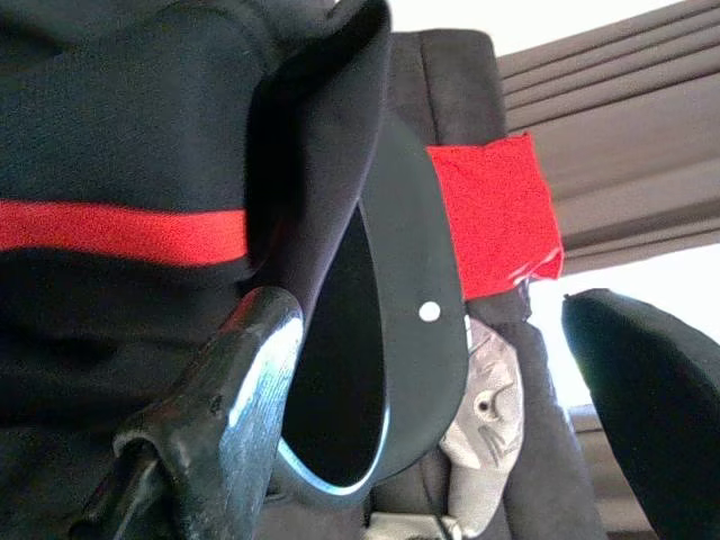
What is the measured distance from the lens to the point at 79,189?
86mm

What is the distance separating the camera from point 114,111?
88 millimetres

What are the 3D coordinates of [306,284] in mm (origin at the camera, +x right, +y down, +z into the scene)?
(-15, 5, 128)

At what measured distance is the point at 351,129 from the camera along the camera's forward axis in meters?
0.136

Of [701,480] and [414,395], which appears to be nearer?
[701,480]

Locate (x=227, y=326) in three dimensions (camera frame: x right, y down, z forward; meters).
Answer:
(-0.023, 0.011, 0.079)

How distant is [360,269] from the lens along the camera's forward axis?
0.447 meters

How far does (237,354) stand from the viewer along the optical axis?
0.071 m

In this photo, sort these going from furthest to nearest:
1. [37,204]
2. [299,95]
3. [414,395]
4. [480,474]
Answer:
[480,474]
[414,395]
[299,95]
[37,204]

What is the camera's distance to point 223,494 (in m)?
0.063

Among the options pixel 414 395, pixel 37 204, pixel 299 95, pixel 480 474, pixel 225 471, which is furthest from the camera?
pixel 480 474

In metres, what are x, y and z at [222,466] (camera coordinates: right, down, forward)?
(-0.019, 0.027, 0.062)

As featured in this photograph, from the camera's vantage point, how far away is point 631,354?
8.1cm

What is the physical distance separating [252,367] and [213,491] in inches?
0.70

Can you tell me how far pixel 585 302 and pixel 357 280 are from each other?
351 mm

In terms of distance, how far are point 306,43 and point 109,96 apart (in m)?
0.055

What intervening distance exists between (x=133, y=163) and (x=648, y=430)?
0.105m

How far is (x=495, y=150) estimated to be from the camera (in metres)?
1.075

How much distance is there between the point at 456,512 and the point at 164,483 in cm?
99.9

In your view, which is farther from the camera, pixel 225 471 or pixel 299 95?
pixel 299 95

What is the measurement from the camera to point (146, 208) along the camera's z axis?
0.090 metres

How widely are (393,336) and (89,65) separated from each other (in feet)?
1.372

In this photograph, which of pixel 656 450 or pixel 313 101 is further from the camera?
pixel 313 101
